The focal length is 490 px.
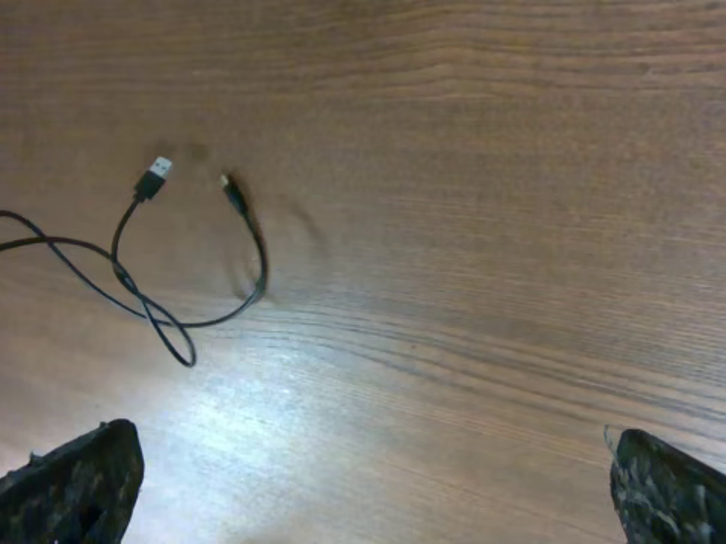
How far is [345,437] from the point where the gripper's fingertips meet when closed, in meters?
0.26

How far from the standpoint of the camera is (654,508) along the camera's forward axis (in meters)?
0.08

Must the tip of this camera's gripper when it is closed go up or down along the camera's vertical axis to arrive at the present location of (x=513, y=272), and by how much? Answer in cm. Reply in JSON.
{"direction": "up", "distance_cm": 3.4}

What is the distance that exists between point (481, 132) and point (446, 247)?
0.06 metres

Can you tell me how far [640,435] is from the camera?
0.289 feet

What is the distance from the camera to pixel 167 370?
1.372ft

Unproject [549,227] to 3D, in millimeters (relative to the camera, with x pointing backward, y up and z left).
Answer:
(-246, 23, -95)

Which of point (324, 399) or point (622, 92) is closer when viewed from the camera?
point (622, 92)

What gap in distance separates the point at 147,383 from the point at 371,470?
0.22 metres

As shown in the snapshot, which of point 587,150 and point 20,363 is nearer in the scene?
point 587,150

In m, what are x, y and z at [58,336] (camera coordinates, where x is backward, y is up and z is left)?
(-0.486, -0.062, 0.296)

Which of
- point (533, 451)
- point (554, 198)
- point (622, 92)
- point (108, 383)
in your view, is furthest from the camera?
point (108, 383)

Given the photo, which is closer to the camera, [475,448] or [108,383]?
[475,448]

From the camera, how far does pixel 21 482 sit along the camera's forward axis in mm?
68

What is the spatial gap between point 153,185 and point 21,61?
0.18 m

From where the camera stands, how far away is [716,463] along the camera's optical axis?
0.763ft

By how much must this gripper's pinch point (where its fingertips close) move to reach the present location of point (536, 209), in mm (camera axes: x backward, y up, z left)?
(-152, 67, -85)

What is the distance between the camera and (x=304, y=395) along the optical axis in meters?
0.35

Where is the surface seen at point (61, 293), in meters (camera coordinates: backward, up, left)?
(-0.467, -0.020, 0.282)

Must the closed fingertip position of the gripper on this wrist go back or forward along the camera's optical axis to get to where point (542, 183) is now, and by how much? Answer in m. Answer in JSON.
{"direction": "forward", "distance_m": 0.148}

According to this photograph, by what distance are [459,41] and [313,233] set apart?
0.14 meters

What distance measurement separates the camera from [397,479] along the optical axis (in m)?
0.33

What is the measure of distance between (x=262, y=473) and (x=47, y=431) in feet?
0.98

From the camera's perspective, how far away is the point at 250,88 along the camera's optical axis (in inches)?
12.36

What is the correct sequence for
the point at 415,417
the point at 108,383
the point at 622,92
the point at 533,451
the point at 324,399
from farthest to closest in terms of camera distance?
the point at 108,383
the point at 324,399
the point at 415,417
the point at 533,451
the point at 622,92

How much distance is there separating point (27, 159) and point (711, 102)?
0.51m

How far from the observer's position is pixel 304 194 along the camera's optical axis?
12.30 inches
